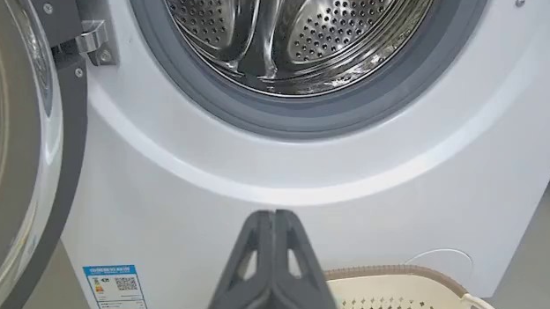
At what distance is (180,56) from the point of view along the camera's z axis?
0.438 metres

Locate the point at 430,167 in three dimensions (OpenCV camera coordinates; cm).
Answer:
(18.2, 1.6, 50.5)

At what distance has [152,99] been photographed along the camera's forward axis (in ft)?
1.511

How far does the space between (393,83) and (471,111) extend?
9.8cm

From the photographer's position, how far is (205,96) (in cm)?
46.1

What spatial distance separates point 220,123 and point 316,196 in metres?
0.146

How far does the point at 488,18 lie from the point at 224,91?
0.910ft

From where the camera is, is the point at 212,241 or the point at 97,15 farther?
the point at 212,241

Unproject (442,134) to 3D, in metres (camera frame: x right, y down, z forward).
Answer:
(0.193, -0.023, 0.501)

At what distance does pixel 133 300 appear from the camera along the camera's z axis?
0.600m

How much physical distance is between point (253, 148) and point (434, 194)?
23.1 cm

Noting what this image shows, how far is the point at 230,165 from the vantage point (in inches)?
19.86

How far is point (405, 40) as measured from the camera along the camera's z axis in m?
0.480

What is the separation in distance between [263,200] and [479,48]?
285mm

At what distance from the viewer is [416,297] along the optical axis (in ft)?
1.795

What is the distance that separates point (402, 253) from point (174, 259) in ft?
1.004

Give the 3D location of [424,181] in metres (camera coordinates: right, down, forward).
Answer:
(0.178, 0.033, 0.514)

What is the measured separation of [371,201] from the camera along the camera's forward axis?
1.721ft

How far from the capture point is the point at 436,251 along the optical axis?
57.8 cm

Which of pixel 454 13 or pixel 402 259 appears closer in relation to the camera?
pixel 454 13
